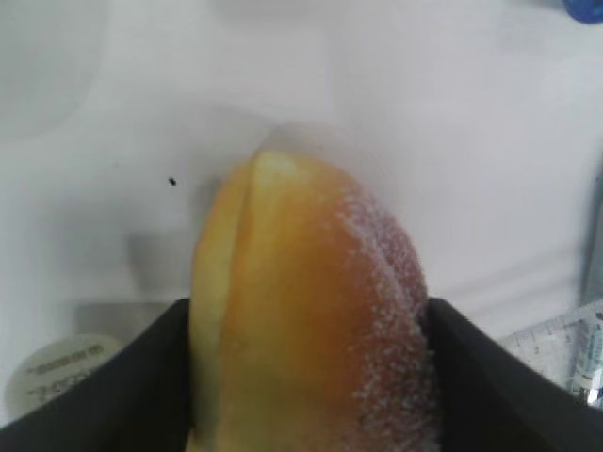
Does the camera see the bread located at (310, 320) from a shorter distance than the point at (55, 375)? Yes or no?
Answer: Yes
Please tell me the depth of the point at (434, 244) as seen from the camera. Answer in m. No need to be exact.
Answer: 0.14 meters
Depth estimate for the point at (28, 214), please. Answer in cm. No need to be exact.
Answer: 13 centimeters
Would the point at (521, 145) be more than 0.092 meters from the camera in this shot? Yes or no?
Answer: Yes
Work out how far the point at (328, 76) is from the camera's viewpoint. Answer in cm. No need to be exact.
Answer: 12 centimeters
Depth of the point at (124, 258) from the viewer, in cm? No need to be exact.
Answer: 14 centimeters
